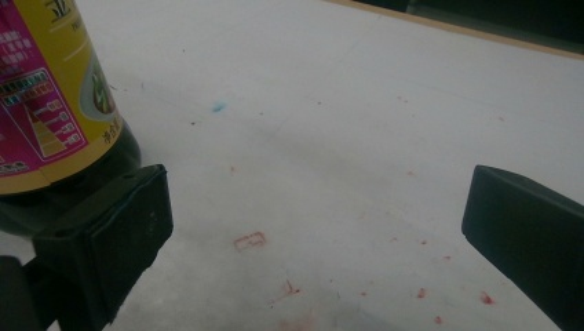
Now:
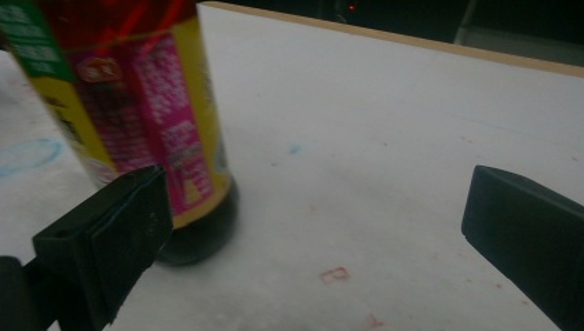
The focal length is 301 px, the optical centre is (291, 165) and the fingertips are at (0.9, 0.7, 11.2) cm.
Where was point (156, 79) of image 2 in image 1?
out of view
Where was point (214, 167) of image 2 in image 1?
[82, 109]
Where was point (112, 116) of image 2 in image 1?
out of view
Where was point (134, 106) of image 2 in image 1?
out of view
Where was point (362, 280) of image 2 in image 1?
[281, 245]
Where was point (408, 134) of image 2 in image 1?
[344, 93]
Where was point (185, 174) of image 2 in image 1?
[30, 113]
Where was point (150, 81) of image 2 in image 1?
out of view
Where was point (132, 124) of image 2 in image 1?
out of view
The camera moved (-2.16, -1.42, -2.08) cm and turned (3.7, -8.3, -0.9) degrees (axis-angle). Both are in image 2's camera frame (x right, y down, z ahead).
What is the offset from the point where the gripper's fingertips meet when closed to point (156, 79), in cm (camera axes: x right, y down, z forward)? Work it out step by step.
In image 1: out of view, so can't triangulate
Depth ≈ 9.7 cm
Right of the camera = (x - centre x) · depth / focal length = (156 - 291) · 9.7 / 301 = -4.4 cm
Down from the camera = (y - centre y) · depth / focal length = (79 - 165) · 9.7 / 301 = -2.8 cm
From the fingertips = (right, down, depth) - fingertips = (-4.4, -2.8, 9.7) - (0.9, 0.7, 11.2) = (-5.3, -3.5, -1.5) cm
Would the fingertips close on that exact spot? no
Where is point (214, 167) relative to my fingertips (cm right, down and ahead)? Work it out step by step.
In image 1: (82, 109)
Lens distortion: small
With the camera's turn undone = (82, 109) rotated by (-3.7, 8.3, 0.9) degrees = (143, 130)
Parallax in x = 143 - 214 = -71 px
Pixels from centre = 143 - 291 = -148 px
Depth = (focal length · move right - pixels from centre · move ahead) / parallax = (301 · (-2.16) - (-148) · (-2.08)) / (-71) = (-650.16 - 307.84) / (-71) = -958 / (-71) = 13.5 cm
Right of the camera = (x - centre x) · depth / focal length = (214 - 291) · 13.5 / 301 = -3.5 cm
Down from the camera = (y - centre y) · depth / focal length = (167 - 165) · 13.5 / 301 = 0.1 cm
From the fingertips = (right, down, depth) - fingertips = (-3.5, 0.1, 13.5) - (0.9, 0.7, 11.2) = (-4.4, -0.6, 2.3) cm
Would the fingertips close on that exact spot? no
